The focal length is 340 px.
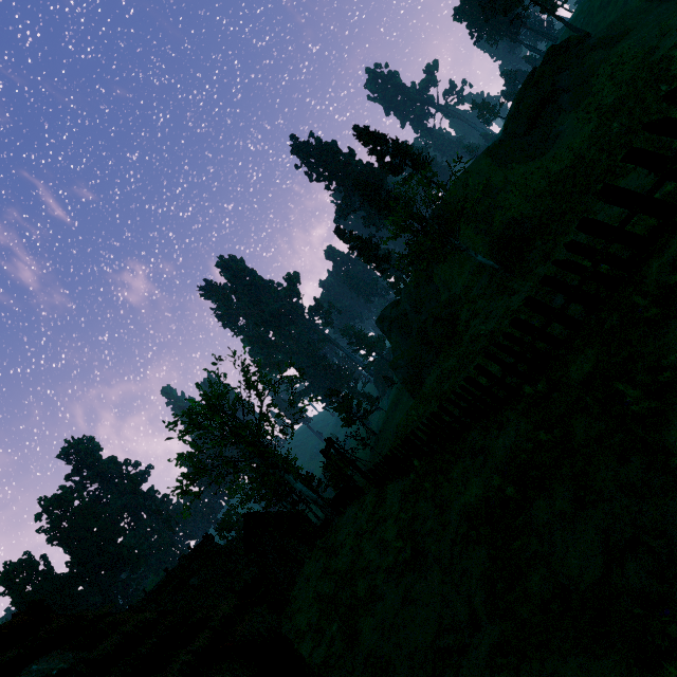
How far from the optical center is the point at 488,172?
36.6 meters

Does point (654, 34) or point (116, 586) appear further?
point (116, 586)

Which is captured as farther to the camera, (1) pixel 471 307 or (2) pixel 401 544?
(1) pixel 471 307

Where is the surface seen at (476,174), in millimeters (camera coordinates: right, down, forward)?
(15420, -18375, 37812)

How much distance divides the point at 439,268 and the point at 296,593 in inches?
1493

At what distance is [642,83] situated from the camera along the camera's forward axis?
21.4 meters

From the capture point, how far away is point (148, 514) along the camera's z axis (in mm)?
77688

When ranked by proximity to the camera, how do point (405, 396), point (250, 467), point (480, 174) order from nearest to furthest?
1. point (480, 174)
2. point (250, 467)
3. point (405, 396)

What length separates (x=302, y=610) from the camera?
18266 millimetres

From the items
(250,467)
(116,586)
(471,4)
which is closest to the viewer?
(250,467)

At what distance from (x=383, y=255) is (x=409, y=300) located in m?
10.7

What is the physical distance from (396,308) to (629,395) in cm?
5054

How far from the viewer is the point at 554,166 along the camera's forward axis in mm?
28953

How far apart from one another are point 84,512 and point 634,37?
104 m

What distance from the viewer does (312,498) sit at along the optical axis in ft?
87.0

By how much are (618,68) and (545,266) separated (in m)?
20.8

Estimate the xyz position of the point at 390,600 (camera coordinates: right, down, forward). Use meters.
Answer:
(1.60, 8.02, 10.38)

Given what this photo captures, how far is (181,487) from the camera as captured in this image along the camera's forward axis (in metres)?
26.1

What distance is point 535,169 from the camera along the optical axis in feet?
103

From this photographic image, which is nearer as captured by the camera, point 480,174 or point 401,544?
point 401,544

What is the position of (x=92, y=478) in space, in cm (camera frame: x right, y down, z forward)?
(-5740, 3271, 7900)

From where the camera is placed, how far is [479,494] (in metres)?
8.65

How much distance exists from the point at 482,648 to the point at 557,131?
3691cm
